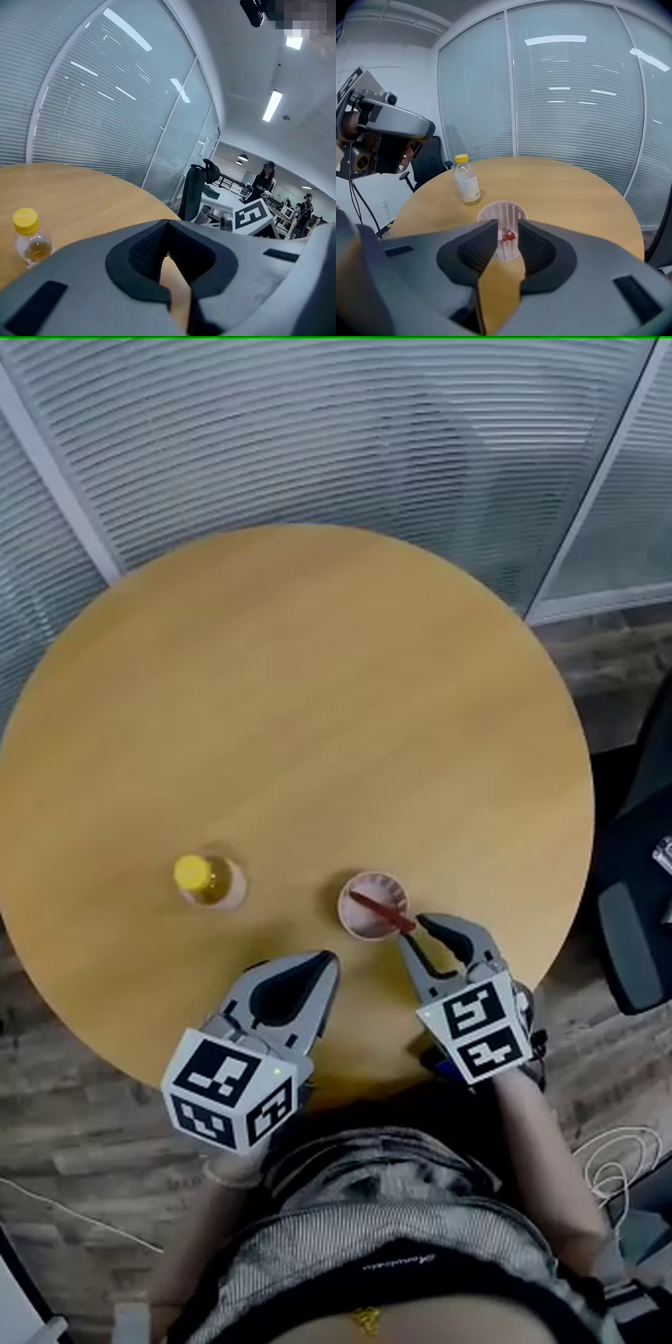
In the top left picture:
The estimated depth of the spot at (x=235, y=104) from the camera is 298.2 centimeters.
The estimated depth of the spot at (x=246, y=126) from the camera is 334.6 centimeters.
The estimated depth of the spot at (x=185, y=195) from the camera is 63.6 centimeters.
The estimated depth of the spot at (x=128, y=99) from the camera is 74.8 centimeters.
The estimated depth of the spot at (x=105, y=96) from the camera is 60.4 centimeters.
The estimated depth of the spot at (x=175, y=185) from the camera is 221.2 centimeters.
